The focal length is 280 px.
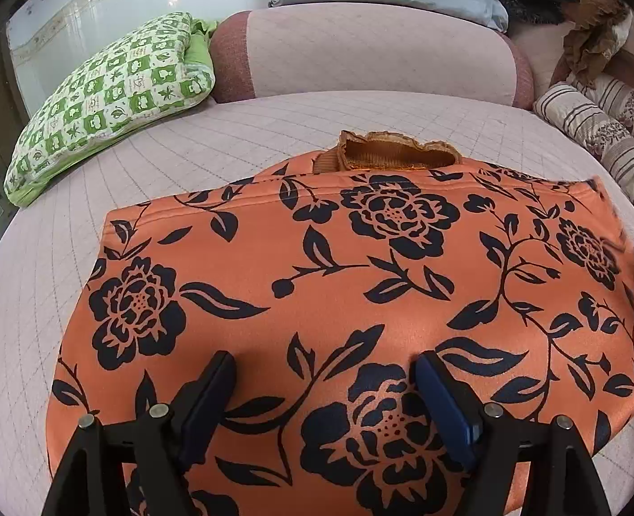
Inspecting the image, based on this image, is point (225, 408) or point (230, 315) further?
point (230, 315)

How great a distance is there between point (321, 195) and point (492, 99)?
0.60m

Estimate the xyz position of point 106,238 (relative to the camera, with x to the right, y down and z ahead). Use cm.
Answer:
(-15.8, -1.9, 16.4)

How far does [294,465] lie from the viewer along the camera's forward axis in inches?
3.21

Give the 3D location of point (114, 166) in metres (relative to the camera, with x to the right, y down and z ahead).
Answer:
(-0.323, -0.154, 0.338)

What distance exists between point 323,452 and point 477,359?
7.6 cm

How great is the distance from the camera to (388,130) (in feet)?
1.12

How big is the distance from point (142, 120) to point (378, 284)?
1.623ft

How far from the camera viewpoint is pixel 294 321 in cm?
12.2

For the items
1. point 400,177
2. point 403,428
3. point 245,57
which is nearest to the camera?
point 403,428

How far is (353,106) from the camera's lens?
0.41m

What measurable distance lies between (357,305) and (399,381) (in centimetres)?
4.0

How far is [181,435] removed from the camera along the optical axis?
0.06 m

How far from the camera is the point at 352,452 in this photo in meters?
0.08

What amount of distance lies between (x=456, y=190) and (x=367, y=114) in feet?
0.84

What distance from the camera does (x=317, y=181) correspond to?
193 mm

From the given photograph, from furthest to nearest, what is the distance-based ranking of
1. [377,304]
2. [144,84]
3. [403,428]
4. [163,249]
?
1. [144,84]
2. [163,249]
3. [377,304]
4. [403,428]

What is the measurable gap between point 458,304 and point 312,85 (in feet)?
1.71

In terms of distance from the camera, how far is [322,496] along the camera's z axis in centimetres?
7.2

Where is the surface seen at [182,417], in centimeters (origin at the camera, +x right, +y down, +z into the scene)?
(-4.2, 4.7, 6.7)

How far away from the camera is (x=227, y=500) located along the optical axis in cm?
7.0

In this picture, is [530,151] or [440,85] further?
[440,85]

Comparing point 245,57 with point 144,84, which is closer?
point 144,84
